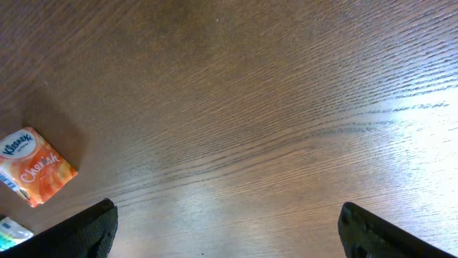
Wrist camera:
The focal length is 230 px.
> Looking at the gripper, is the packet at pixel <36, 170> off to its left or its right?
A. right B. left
B
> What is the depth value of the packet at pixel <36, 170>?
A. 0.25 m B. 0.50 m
A
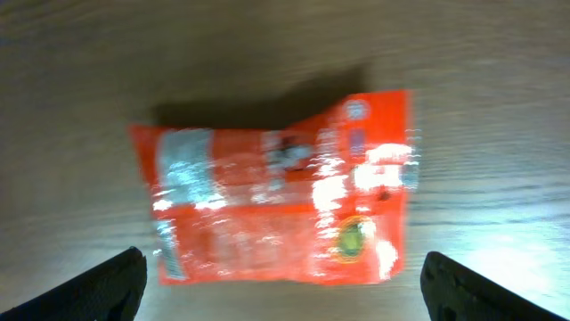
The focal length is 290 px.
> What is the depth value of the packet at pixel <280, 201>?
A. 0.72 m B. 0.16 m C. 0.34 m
B
